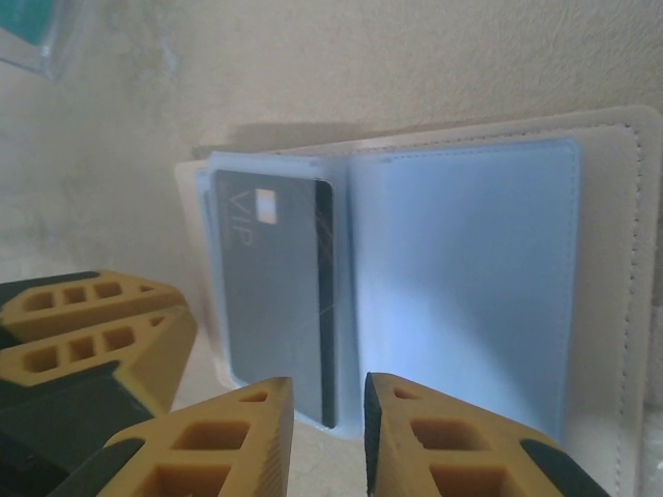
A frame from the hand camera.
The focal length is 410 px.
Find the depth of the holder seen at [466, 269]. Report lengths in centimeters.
10.9 cm
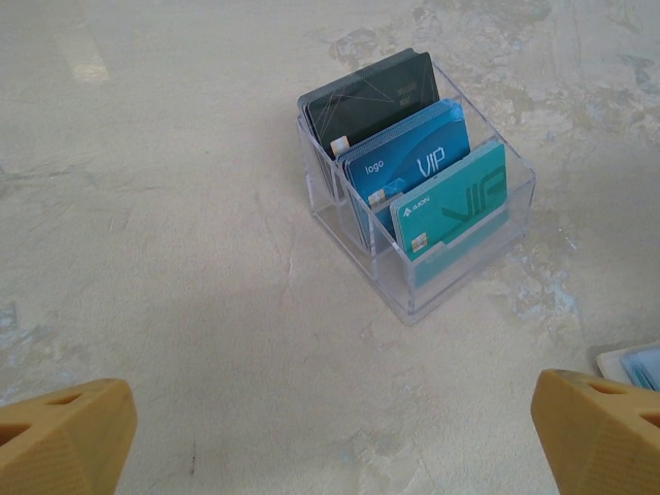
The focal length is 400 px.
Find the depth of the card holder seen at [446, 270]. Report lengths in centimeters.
23.8 cm
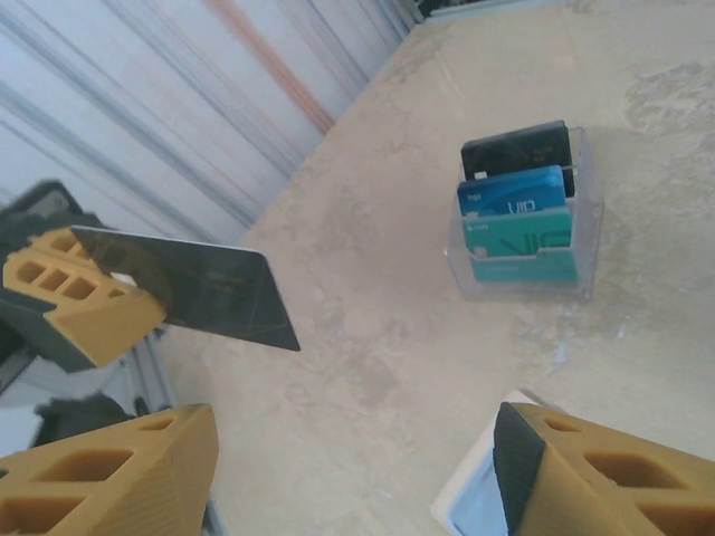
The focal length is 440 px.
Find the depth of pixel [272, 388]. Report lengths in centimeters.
48.2 cm
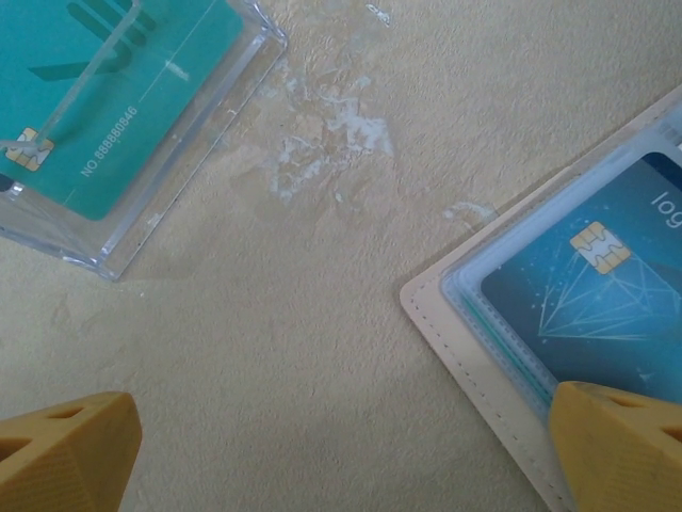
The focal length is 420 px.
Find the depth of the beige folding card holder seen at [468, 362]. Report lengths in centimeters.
10.9 cm
